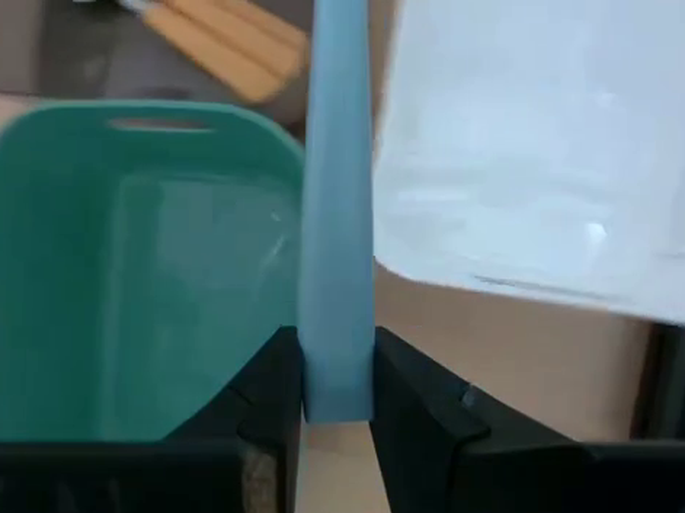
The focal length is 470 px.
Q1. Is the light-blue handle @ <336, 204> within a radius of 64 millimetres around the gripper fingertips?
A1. Yes.

